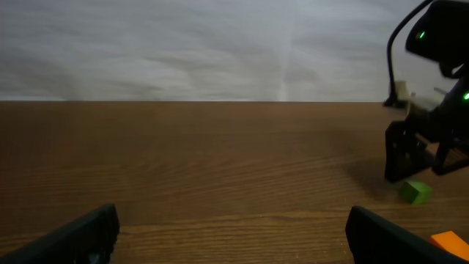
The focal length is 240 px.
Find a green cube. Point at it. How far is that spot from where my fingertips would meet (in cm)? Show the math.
Where the fingertips would meet: pixel (230, 220), depth ≈ 9.7 cm
Green cube: pixel (415, 192), depth ≈ 35.1 cm
Forward = object depth - fingertip depth = 35.1 - 9.7 = 25.4 cm
Right of the fingertips ≈ 27.6 cm
Down from the fingertips ≈ 5.4 cm
Straight-line distance = √(forward² + right² + down²) = √(25.4² + 27.6² + 5.4²) = 37.9 cm
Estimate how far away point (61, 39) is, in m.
0.528
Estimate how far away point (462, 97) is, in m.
0.265
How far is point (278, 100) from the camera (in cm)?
67.7
